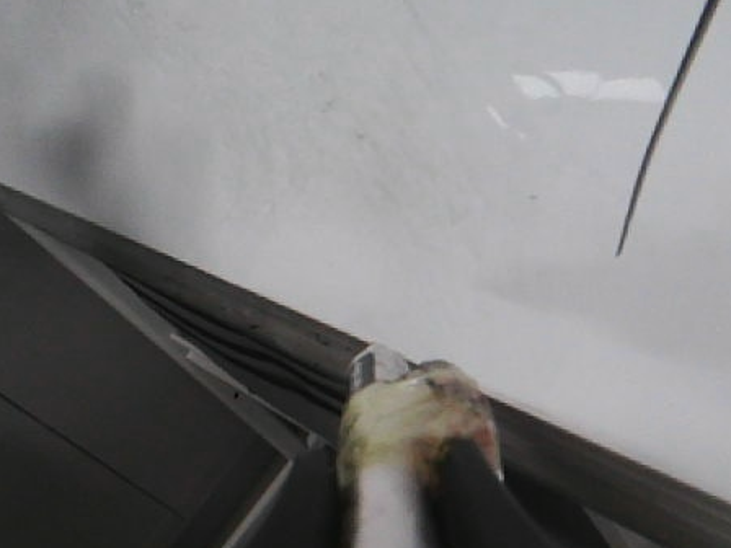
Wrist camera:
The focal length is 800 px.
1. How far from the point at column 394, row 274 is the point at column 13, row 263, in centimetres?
84.9
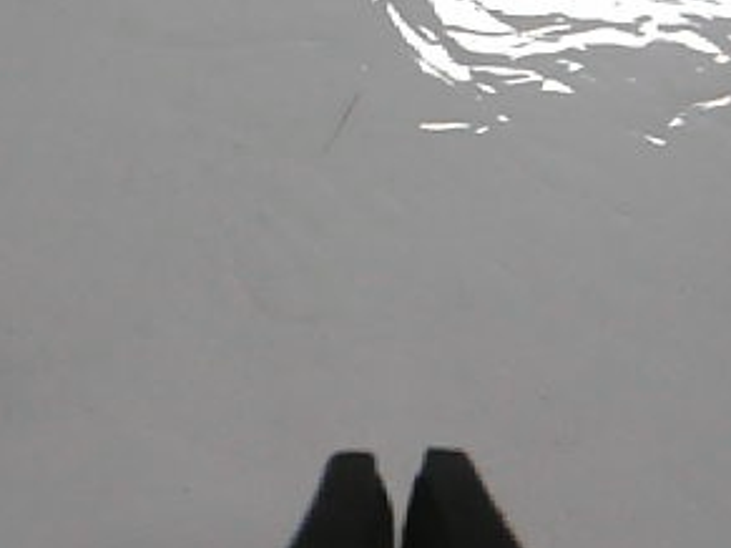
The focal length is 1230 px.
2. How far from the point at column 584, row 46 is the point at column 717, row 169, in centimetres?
4.4
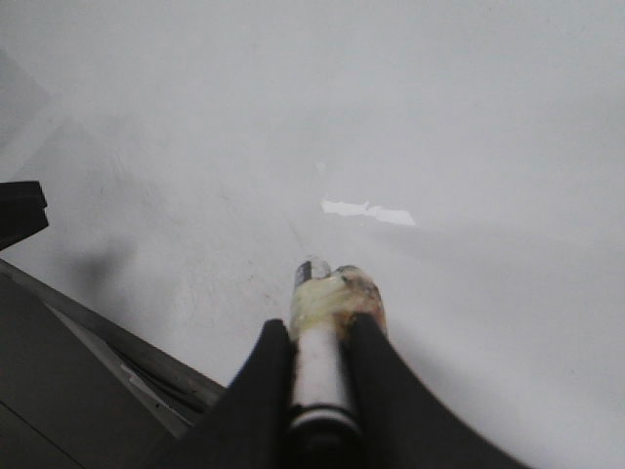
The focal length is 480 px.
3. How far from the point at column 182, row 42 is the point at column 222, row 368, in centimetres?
25.0
